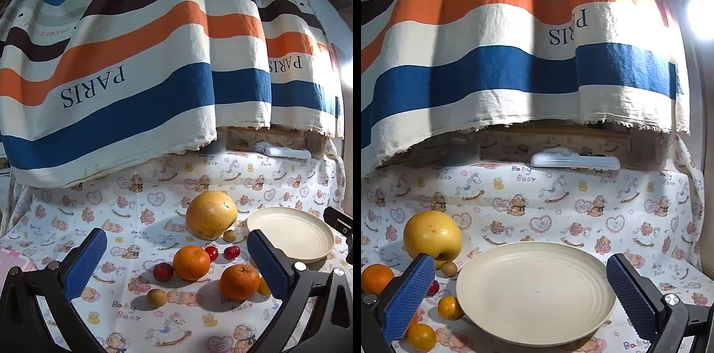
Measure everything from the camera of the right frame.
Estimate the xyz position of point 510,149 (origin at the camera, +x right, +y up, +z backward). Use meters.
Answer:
(-0.053, 0.056, -0.415)

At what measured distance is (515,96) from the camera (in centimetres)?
26.3

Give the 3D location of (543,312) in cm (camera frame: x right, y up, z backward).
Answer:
(1.0, -15.1, -19.6)

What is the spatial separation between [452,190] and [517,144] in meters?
0.174

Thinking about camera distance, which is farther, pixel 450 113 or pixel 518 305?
pixel 450 113

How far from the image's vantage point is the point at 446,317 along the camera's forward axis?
0.166m

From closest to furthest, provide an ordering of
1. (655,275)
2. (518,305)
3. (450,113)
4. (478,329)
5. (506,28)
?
(478,329)
(518,305)
(506,28)
(450,113)
(655,275)

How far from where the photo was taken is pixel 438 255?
246mm

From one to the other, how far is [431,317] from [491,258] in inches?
5.02

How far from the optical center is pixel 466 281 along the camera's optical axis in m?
0.220

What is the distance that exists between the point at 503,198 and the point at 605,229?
0.601 ft

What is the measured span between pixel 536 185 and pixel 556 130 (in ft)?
0.595

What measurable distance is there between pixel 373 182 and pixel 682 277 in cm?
60.4

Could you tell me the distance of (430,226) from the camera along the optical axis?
0.244m

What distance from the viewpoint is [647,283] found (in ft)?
0.230

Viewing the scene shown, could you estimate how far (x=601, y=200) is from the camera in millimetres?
331

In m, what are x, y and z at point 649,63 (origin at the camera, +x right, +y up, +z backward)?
(0.162, 0.163, -0.232)

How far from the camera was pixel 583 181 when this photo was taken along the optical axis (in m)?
0.322

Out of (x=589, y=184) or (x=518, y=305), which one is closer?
(x=518, y=305)

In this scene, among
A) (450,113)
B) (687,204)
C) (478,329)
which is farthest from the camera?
(687,204)

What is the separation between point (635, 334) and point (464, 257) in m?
0.275

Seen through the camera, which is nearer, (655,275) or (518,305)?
(518,305)

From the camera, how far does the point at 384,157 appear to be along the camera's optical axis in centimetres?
19.8
